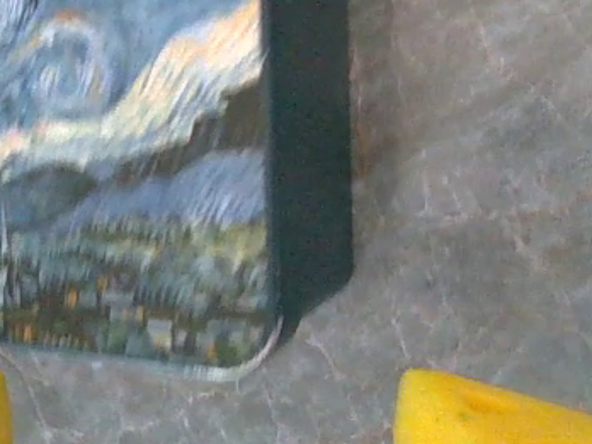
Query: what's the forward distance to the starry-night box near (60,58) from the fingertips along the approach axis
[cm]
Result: 8.8 centimeters
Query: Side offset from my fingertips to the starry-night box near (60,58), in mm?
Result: left by 35 millimeters
